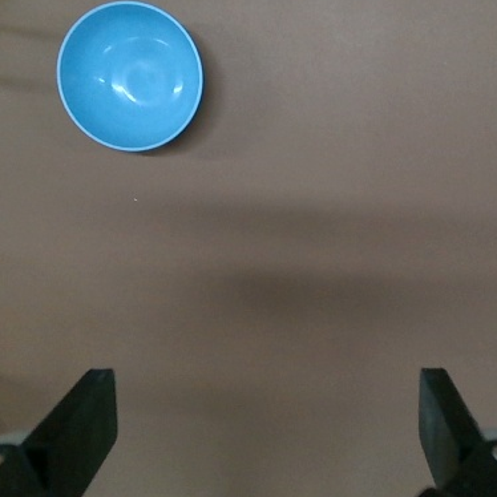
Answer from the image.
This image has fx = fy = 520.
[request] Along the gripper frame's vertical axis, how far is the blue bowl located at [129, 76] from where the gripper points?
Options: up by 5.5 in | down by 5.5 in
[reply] up by 5.5 in
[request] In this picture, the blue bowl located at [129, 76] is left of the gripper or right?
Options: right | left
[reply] left
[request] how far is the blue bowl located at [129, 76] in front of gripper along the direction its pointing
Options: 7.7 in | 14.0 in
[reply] 14.0 in
